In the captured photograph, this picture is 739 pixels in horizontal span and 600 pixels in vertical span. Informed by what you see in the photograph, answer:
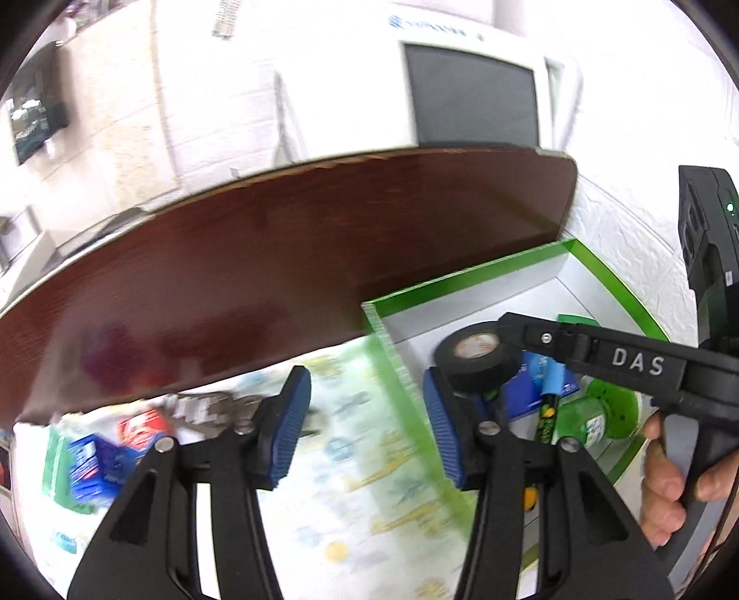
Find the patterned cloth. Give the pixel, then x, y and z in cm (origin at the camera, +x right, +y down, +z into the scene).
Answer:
(342, 489), at (-2.1, 14.2, 18.0)

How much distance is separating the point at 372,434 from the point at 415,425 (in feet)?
0.12

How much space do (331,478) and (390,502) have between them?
49mm

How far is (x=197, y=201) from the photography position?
0.12 meters

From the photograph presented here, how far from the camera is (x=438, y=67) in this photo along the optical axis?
16.0cm

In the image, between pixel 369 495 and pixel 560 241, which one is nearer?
pixel 369 495

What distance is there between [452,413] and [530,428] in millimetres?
171

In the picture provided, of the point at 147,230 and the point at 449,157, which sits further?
the point at 449,157

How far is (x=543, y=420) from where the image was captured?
18.0 centimetres

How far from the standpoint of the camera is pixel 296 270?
0.18 meters

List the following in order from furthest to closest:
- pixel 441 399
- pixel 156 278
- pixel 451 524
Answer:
1. pixel 451 524
2. pixel 156 278
3. pixel 441 399

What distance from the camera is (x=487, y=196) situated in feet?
0.65

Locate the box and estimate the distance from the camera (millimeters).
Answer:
[462,277], 240 millimeters

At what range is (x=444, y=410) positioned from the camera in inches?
3.15

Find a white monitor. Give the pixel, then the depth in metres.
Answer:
[471,97], 0.183 metres

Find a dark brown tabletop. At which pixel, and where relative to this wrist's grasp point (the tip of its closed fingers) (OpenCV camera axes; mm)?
(277, 259), offset (-56, -61, 35)

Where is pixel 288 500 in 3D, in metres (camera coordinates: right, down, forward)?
(-0.062, 0.151, 0.172)

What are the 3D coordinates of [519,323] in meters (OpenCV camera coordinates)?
(0.094, 0.013, 0.162)

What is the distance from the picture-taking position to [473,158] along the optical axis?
6.67 inches

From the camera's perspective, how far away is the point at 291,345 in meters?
0.23

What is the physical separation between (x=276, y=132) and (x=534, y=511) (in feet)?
2.41
